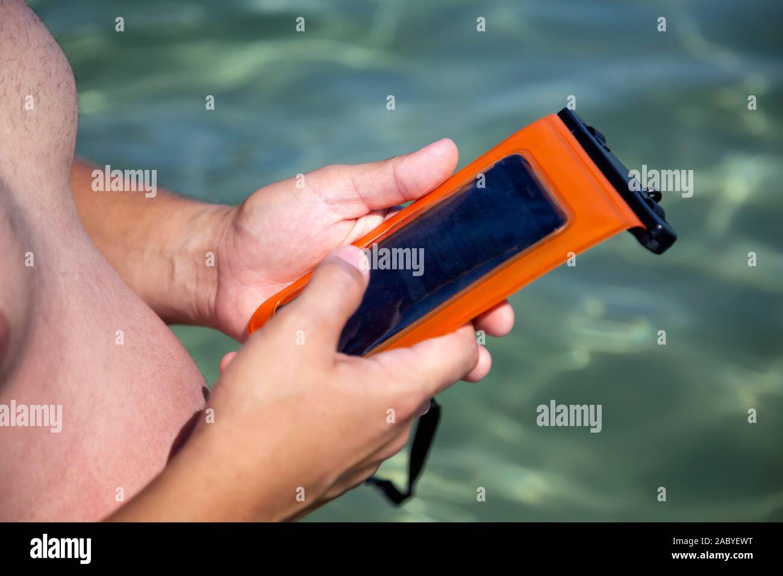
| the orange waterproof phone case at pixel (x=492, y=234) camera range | 48.3 cm. |
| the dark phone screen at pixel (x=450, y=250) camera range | 48.7 cm. |
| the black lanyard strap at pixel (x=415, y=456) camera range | 54.6 cm. |
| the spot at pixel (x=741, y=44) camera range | 81.8 cm. |
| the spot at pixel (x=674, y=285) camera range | 69.9 cm. |
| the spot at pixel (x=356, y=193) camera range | 56.4 cm. |
